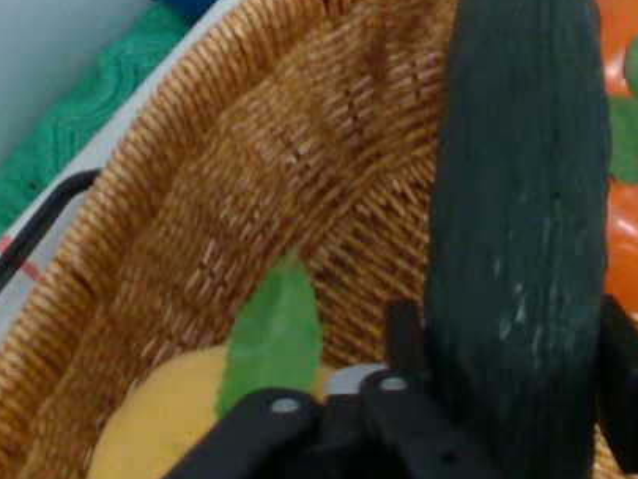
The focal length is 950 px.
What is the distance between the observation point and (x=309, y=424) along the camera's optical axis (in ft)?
0.456

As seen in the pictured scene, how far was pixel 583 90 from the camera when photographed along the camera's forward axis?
160mm

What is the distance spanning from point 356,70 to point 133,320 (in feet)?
0.308

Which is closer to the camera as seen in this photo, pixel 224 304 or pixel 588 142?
pixel 588 142

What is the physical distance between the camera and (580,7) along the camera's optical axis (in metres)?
0.163

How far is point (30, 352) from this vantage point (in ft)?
0.773

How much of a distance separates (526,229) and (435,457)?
0.051 metres

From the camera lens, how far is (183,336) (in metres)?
0.262

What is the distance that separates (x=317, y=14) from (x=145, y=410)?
11.5 cm

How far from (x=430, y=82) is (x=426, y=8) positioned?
21 millimetres

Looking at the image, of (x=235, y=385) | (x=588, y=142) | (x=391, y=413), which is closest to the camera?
(x=391, y=413)

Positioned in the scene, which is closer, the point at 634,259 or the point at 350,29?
the point at 634,259

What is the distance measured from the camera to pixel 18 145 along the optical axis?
94.2cm

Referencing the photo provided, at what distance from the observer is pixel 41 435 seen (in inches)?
9.58

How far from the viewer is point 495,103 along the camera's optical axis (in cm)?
16.1

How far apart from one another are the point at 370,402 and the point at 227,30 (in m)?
0.137

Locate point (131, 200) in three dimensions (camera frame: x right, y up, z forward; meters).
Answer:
(-0.048, 0.010, 0.247)

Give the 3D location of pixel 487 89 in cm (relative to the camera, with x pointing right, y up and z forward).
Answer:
(2.9, 2.6, 16.2)

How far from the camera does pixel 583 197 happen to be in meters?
0.159

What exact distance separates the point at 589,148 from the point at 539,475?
5.6cm

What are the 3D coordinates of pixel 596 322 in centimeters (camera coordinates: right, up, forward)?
(4.8, -1.4, 16.4)

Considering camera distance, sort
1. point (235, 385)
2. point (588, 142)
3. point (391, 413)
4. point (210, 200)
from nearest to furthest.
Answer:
point (391, 413)
point (588, 142)
point (235, 385)
point (210, 200)

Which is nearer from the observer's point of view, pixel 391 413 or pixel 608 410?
pixel 391 413
